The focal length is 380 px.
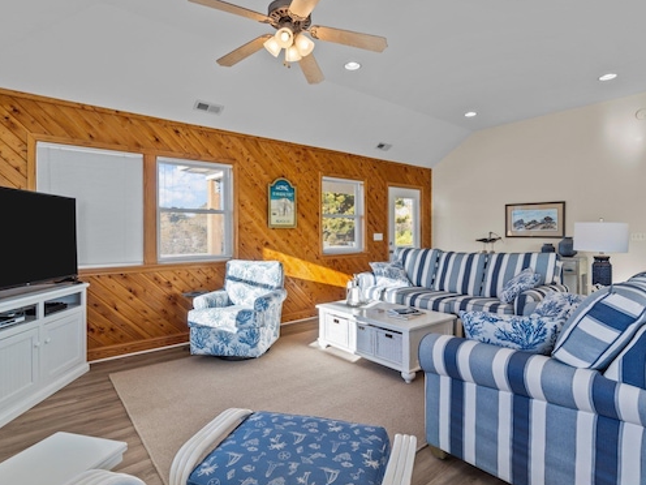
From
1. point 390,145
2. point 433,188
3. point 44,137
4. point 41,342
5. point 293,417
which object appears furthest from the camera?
point 433,188

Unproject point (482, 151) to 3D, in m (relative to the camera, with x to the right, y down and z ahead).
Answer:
(2.88, -1.63, 6.78)

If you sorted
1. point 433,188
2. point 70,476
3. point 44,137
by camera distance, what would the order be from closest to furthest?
point 70,476, point 44,137, point 433,188

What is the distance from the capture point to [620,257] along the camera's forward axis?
5.26 metres

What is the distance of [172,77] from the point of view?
3.91 metres

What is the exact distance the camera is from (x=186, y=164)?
15.2 ft

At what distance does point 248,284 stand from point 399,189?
154 inches

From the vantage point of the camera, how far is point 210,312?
12.4ft

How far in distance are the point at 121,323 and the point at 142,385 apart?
42.7 inches

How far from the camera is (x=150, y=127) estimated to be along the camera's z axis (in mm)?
4278

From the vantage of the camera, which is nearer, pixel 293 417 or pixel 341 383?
pixel 293 417

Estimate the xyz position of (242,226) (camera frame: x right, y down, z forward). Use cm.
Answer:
(-103, -21, 499)

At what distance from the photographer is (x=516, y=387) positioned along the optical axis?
167cm

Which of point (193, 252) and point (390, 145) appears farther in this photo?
point (390, 145)

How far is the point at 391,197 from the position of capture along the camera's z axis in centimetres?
695

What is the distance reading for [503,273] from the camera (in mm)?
4218

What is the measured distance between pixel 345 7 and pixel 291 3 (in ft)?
3.17

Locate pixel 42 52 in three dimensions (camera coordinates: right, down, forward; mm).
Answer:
(-2336, -1580, 3290)

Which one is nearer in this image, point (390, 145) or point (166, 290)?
point (166, 290)

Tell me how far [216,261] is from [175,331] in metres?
0.95

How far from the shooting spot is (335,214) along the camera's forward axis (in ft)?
20.3

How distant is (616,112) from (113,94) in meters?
6.36

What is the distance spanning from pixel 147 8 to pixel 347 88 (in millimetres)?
2420
